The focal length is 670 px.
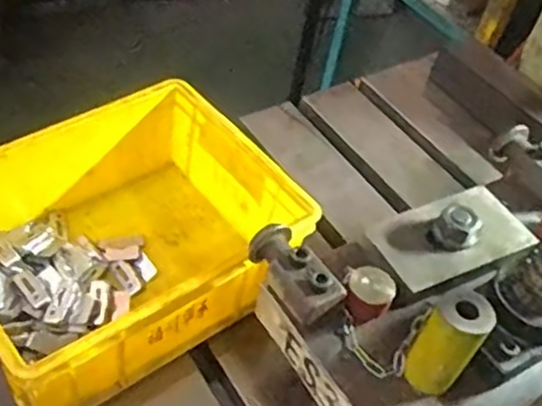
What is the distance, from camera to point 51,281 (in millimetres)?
683

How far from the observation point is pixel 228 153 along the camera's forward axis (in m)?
0.75

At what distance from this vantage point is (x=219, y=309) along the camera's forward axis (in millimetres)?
697

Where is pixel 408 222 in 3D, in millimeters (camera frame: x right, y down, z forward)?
(129, 18, 657)

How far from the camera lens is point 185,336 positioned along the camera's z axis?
68.5cm

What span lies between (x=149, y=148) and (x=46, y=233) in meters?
0.18

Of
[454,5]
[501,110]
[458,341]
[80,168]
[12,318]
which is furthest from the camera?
[454,5]

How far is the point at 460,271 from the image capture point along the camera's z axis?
64.5 cm

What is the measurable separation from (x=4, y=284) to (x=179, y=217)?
0.23 m

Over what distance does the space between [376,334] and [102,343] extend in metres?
0.24

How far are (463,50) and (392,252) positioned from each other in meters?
0.52

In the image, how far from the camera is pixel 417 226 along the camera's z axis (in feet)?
2.15

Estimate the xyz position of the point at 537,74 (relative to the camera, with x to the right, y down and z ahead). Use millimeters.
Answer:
(382, -187, 1029)

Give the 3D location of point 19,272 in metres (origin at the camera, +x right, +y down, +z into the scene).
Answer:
(-0.262, 0.072, 0.678)

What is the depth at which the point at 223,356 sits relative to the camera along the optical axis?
695mm

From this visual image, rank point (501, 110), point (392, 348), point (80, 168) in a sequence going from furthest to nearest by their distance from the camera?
point (501, 110) → point (80, 168) → point (392, 348)

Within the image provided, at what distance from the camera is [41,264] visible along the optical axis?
0.70 m

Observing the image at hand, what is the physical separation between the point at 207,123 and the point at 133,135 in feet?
0.30

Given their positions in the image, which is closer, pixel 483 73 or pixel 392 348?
pixel 392 348

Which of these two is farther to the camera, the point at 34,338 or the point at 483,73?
the point at 483,73

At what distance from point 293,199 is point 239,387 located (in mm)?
197

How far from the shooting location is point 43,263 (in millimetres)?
700

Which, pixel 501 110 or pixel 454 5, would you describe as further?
pixel 454 5
